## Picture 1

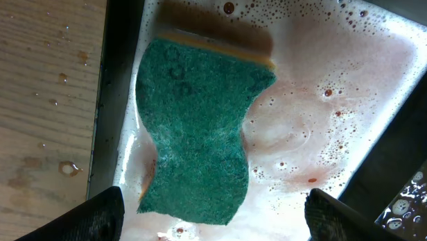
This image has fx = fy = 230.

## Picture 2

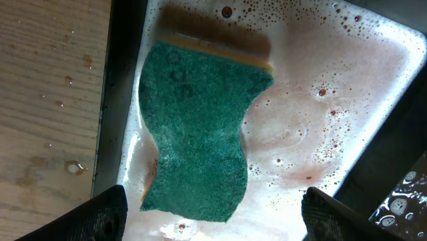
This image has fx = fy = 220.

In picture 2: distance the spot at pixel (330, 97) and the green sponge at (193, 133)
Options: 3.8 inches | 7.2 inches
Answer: 3.8 inches
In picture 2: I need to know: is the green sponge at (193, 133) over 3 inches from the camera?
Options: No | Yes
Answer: Yes
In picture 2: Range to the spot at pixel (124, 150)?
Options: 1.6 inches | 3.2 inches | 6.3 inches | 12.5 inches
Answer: 6.3 inches
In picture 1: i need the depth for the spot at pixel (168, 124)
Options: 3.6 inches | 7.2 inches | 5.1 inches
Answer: 5.1 inches
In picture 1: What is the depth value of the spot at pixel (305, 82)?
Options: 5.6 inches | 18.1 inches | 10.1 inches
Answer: 5.6 inches
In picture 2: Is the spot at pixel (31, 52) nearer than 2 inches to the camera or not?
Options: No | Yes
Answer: No
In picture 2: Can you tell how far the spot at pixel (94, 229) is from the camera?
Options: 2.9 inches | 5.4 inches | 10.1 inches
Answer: 2.9 inches
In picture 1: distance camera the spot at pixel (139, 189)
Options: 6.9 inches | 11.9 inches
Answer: 6.9 inches
